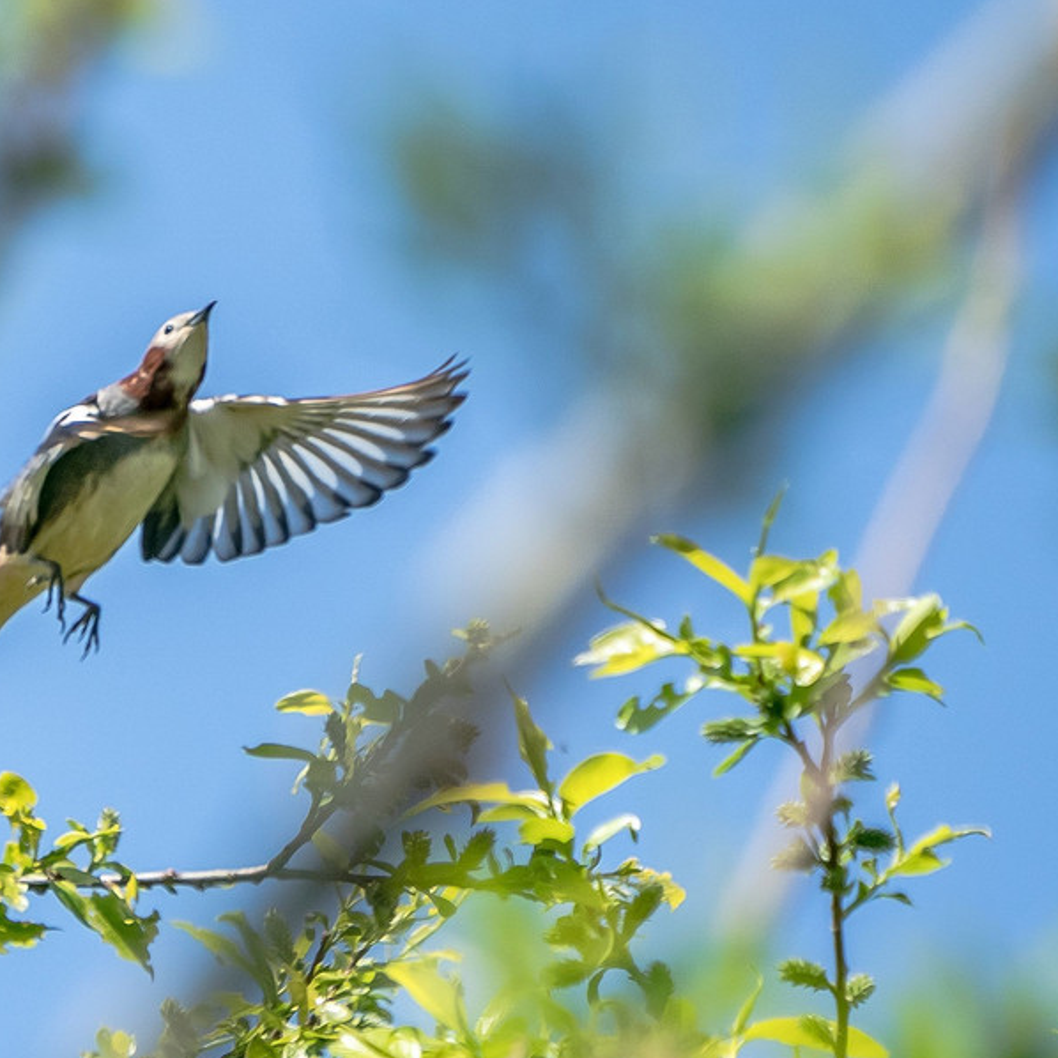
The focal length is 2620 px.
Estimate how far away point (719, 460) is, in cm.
85.2
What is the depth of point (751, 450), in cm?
85.0
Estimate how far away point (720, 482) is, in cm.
85.2
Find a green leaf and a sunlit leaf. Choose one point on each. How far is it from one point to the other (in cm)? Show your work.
Green leaf: at (483, 798), depth ≈ 102.6 cm
Sunlit leaf: at (602, 777), depth ≈ 103.1 cm
Gap in the image plane ≈ 4.7 cm
Depth gap = 103.1 − 102.6 = 0.5 cm
Total distance = √(gap in the image plane² + depth gap²) = √(4.7² + 0.5²) = 4.7 cm
